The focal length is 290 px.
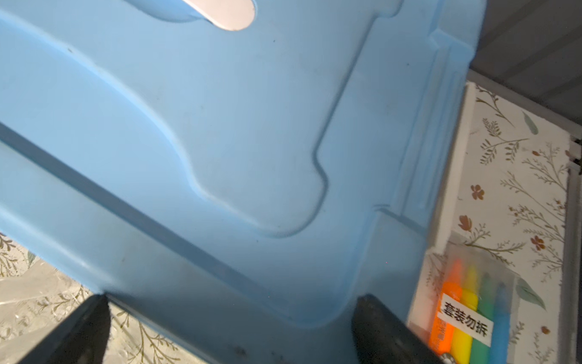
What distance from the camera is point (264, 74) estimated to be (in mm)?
120

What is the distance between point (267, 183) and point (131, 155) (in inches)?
2.03

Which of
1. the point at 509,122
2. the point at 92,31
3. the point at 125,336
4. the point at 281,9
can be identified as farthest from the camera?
the point at 509,122

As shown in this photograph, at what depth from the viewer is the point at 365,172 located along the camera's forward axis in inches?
4.96

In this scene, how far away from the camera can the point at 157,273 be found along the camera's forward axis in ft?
0.289

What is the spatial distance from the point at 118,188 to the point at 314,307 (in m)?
0.078

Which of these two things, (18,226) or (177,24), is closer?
(18,226)

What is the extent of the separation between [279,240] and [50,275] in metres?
0.245

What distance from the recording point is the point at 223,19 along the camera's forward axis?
4.68 inches

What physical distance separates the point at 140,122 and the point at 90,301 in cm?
5.8

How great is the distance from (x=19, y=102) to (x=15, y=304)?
225 millimetres

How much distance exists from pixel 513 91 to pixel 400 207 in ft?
1.401

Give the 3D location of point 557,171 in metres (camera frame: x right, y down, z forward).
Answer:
(0.306, -0.016, 0.411)

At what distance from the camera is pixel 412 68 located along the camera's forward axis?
0.147 m

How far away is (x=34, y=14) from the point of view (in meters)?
0.091

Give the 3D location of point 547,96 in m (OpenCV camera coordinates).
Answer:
(0.334, -0.111, 0.451)

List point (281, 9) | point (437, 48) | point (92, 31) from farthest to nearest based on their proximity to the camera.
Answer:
point (437, 48), point (281, 9), point (92, 31)

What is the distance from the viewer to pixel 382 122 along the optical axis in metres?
0.135

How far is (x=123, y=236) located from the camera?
0.086 m

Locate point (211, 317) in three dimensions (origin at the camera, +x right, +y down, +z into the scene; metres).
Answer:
(-0.026, 0.039, 0.092)

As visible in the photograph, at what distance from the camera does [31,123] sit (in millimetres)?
85

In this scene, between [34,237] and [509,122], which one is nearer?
[34,237]

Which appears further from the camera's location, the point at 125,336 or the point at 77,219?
the point at 125,336
